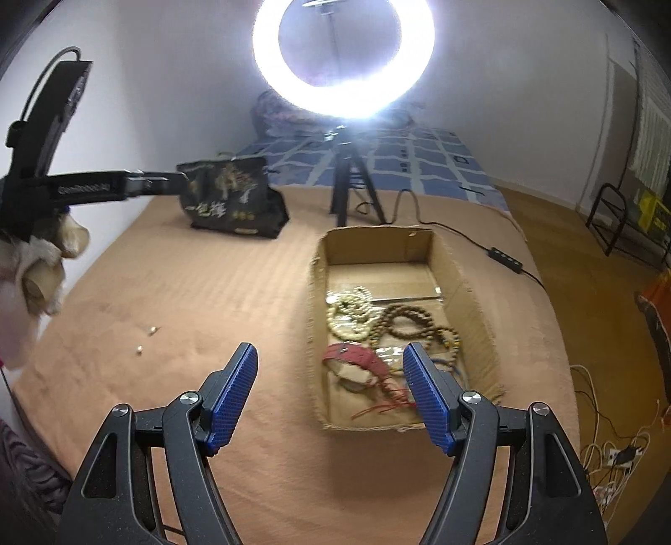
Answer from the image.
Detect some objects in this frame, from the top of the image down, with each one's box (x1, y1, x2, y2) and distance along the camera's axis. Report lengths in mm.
black tripod: [327, 126, 388, 227], 374 mm
black bag: [177, 156, 289, 238], 434 mm
cardboard box: [308, 226, 504, 431], 381 mm
black inline cable controller: [487, 247, 523, 274], 372 mm
white bead necklace: [327, 286, 376, 342], 327 mm
brown bead bracelet: [369, 304, 460, 356], 287 mm
red bracelet: [322, 343, 391, 380], 215 mm

